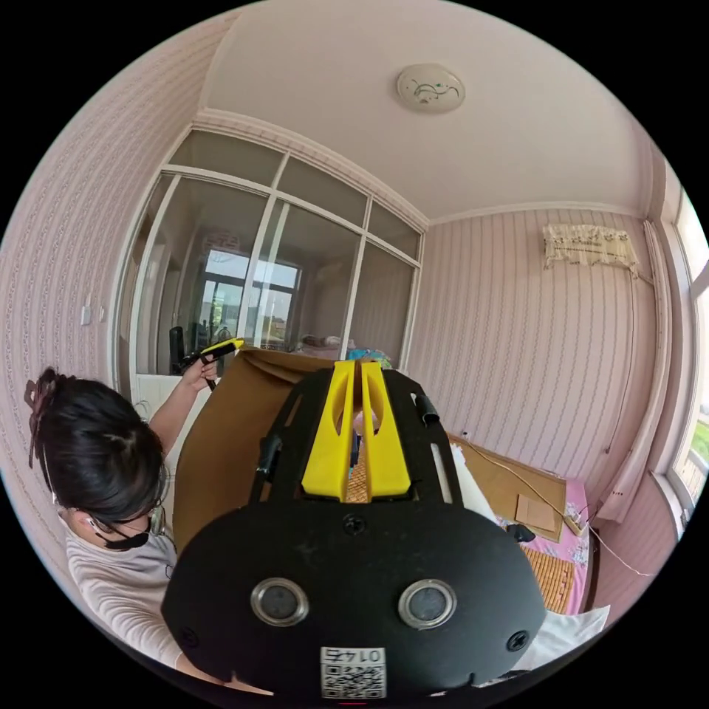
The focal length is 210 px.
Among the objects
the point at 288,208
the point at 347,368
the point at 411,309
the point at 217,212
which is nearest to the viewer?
the point at 347,368

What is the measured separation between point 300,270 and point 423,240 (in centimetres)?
164.0

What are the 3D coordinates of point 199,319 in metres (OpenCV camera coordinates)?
(-1.172, -0.307, 1.282)

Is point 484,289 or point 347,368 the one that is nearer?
point 347,368

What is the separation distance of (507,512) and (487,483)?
1.030 feet

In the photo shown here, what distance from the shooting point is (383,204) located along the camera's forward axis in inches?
74.05

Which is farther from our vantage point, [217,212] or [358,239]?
[358,239]

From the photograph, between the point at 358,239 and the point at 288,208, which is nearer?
the point at 288,208

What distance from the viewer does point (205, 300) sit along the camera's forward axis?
4.181ft

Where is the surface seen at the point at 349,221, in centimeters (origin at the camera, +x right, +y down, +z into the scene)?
(-6.2, -132.5, 173.6)

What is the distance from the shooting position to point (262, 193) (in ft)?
3.98

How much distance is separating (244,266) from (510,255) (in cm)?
236.3

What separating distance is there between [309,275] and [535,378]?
7.188 ft

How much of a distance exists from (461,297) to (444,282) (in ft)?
0.94

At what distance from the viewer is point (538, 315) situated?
1364mm

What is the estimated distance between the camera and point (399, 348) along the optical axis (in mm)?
2546

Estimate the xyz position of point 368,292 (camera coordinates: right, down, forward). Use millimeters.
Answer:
(136, -731, 2148)

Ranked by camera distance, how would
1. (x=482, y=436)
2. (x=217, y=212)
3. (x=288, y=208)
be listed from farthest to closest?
(x=482, y=436) > (x=288, y=208) > (x=217, y=212)

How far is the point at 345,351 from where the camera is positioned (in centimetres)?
205.6

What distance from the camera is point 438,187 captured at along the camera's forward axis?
5.137 ft

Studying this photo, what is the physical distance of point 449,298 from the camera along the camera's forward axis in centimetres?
206.7

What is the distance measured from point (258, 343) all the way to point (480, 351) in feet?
6.66

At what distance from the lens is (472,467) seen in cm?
135.3
